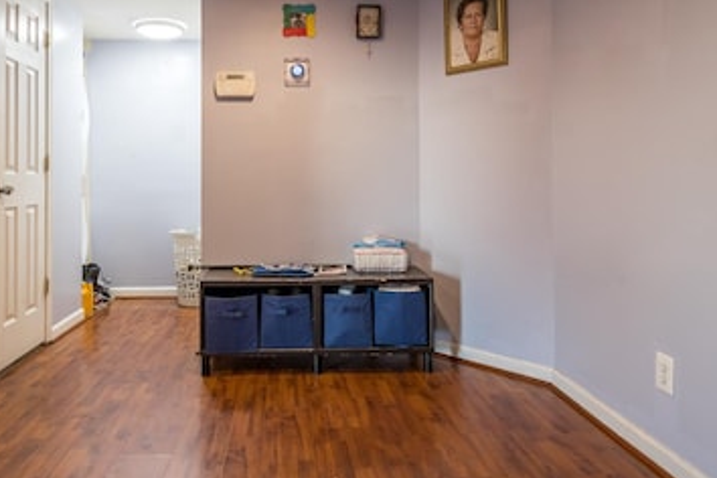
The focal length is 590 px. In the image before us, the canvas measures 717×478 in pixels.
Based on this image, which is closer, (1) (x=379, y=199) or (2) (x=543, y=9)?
(2) (x=543, y=9)

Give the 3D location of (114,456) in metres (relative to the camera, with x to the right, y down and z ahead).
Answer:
(-0.87, 0.76, 2.10)

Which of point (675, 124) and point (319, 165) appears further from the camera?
point (319, 165)

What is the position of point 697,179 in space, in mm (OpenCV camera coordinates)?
(1038, -198, 1926)

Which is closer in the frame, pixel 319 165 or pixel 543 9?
pixel 543 9

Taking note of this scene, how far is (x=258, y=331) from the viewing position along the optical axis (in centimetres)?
302

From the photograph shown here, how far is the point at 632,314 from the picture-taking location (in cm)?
233

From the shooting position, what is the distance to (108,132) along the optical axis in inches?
182

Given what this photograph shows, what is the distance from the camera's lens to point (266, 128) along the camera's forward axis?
3.32 meters

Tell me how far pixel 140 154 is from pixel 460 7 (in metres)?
2.87

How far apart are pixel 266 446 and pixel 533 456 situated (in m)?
0.95

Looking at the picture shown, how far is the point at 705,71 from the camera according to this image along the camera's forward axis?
72.6 inches

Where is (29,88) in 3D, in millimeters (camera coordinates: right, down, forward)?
(-1817, -830, 2990)

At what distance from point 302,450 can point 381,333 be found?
3.26 ft

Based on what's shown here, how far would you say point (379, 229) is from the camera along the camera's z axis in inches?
137

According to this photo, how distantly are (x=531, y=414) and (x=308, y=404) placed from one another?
940 mm

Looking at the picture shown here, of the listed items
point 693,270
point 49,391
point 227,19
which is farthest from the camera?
point 227,19

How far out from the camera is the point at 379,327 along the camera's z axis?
10.2 feet

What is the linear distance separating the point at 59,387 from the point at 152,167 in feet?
7.76

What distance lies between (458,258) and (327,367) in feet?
3.02

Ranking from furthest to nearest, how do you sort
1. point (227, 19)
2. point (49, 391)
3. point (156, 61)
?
point (156, 61), point (227, 19), point (49, 391)

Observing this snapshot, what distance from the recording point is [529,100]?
292 centimetres

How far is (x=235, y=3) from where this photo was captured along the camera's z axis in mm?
3201
